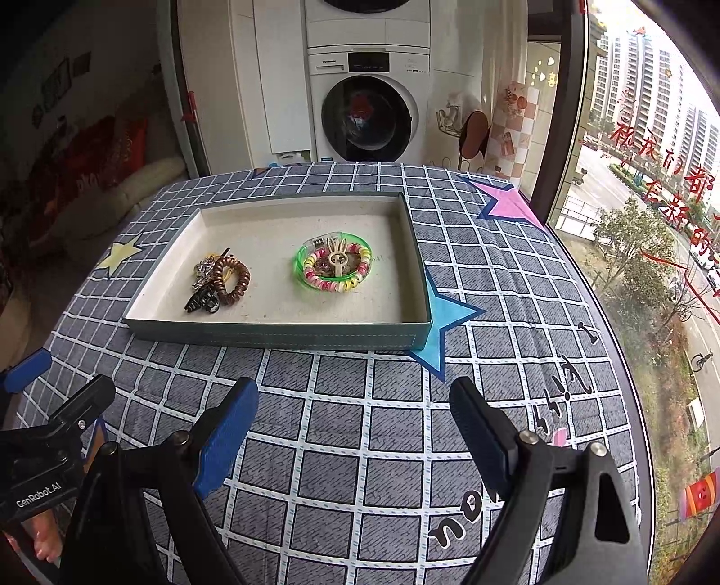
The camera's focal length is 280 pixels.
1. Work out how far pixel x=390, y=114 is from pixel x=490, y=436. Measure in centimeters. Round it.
132 cm.
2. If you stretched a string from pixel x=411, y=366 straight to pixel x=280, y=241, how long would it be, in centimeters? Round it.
21 cm.
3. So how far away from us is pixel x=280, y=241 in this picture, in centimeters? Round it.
32 cm.
